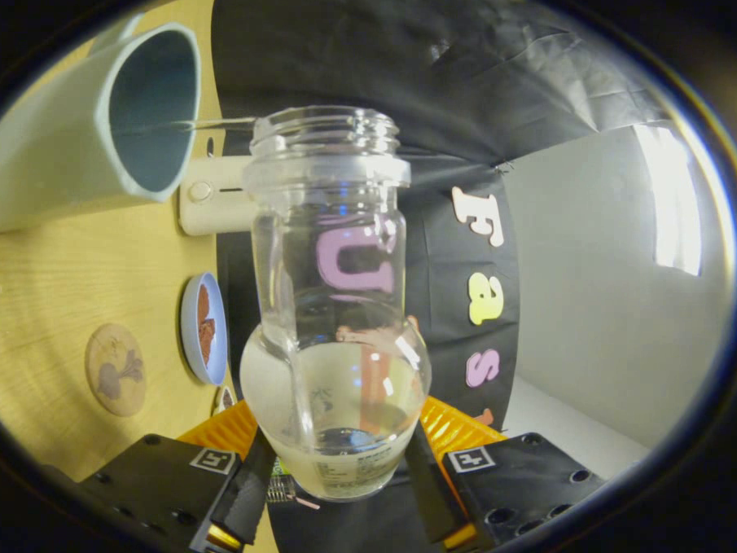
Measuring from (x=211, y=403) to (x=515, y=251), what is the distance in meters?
1.575

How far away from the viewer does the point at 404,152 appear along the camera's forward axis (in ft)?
3.425

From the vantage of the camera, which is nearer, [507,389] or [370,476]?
[370,476]

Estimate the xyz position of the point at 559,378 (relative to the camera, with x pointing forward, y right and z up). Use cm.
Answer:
(136.5, 134.0, -78.3)

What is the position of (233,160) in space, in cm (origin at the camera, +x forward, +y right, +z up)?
(32.7, -19.7, 20.3)

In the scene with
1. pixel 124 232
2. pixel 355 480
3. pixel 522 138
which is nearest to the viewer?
pixel 355 480

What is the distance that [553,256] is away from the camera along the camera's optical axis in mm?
1395

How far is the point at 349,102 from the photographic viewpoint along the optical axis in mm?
640

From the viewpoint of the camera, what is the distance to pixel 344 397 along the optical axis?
0.221 ft

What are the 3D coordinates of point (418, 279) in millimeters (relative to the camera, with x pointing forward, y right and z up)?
(1020, 196, -14)

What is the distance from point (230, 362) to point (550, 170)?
6.417ft

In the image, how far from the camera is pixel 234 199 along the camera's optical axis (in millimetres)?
325

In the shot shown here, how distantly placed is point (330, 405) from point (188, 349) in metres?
0.299

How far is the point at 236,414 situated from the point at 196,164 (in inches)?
15.05

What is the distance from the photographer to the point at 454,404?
3.245 feet

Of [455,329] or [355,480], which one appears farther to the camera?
[455,329]

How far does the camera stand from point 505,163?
127.5 centimetres

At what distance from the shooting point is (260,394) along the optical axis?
0.070 m

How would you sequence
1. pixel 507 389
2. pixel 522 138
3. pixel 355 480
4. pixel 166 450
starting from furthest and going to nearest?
1. pixel 507 389
2. pixel 522 138
3. pixel 355 480
4. pixel 166 450

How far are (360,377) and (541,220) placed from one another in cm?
180.9

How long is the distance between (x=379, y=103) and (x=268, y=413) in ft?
2.975

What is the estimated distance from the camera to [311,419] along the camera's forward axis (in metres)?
0.066

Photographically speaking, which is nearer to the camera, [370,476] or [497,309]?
[370,476]
